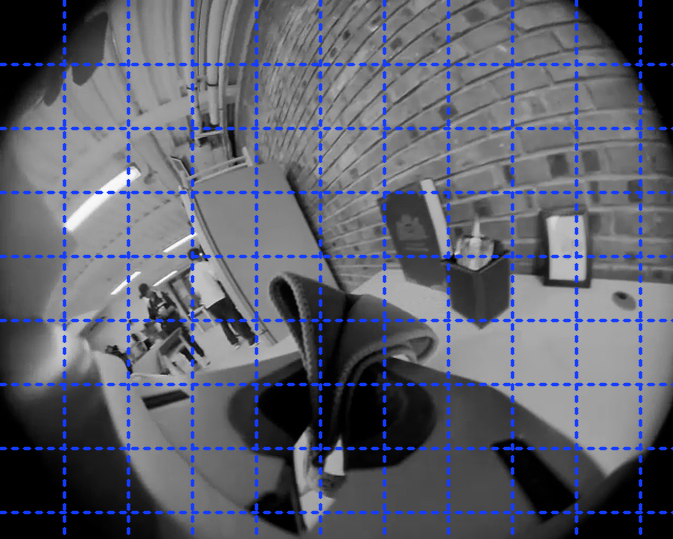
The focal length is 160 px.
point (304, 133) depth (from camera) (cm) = 60
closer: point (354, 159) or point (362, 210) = point (354, 159)
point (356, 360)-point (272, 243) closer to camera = point (356, 360)
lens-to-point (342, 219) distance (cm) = 74
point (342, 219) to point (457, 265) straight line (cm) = 59
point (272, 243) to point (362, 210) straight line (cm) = 49
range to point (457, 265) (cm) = 23
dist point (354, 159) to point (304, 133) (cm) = 35
